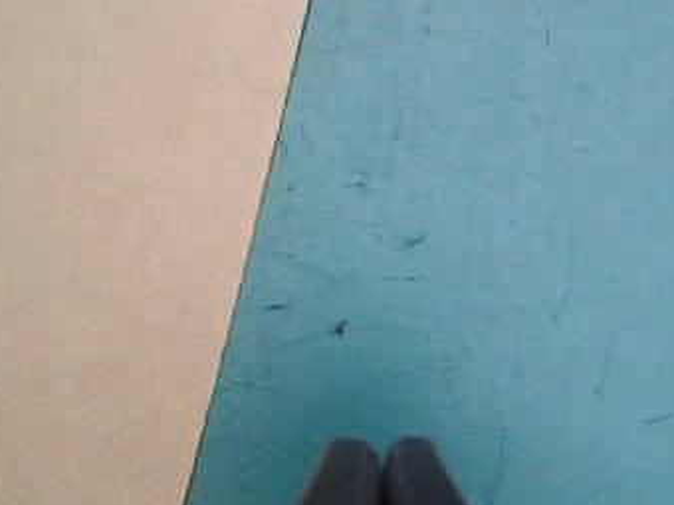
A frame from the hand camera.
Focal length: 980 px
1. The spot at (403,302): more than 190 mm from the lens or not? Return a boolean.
true
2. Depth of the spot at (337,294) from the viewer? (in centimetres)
Looks like 28.0 cm.
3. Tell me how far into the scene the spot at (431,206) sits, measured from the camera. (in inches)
11.1 in from the camera.
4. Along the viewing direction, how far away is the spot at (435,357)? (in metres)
About 0.278 m from the camera.
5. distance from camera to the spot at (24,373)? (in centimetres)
27.6 cm, roughly.
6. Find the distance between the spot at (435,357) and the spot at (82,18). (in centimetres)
The distance is about 14.2 cm.
